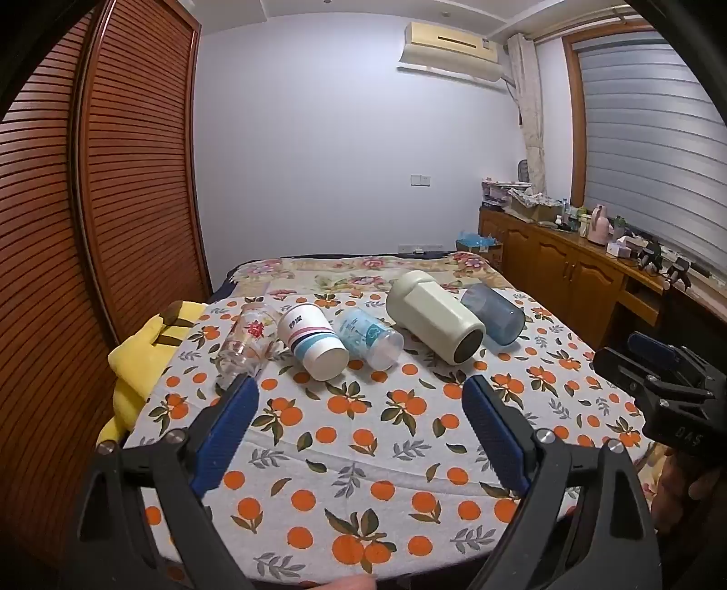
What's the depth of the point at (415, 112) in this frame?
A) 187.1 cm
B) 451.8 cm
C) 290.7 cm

A)

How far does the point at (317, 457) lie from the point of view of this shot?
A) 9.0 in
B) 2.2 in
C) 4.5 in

A)

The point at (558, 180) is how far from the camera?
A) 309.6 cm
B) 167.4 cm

B)

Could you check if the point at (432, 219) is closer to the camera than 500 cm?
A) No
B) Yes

B)

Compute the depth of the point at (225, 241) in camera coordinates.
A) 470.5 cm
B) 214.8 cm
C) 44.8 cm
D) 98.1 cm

B)

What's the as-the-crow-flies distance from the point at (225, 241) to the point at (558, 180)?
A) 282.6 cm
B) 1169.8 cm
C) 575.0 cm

A)

